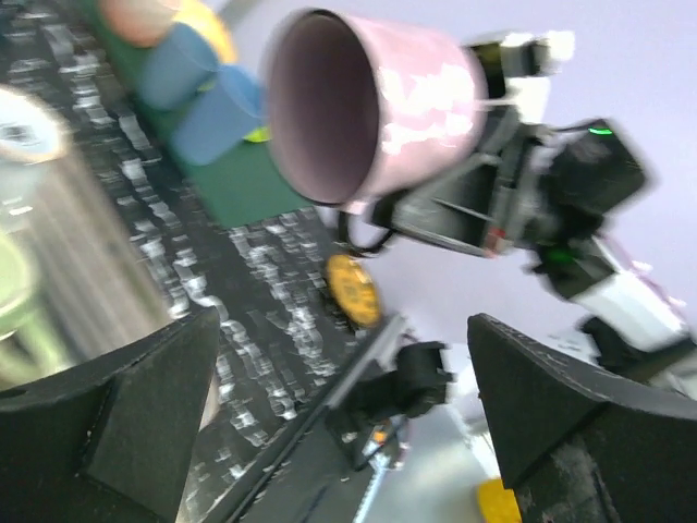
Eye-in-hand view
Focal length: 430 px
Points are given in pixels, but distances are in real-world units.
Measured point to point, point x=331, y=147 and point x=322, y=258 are 530 millimetres apart.
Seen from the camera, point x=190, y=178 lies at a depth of 582 millimetres.
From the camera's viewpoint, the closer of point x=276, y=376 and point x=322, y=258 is point x=276, y=376.
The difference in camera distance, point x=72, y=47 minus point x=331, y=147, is 281 millimetres.
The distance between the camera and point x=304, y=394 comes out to 556 millimetres.
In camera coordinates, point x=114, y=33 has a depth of 601 millimetres.
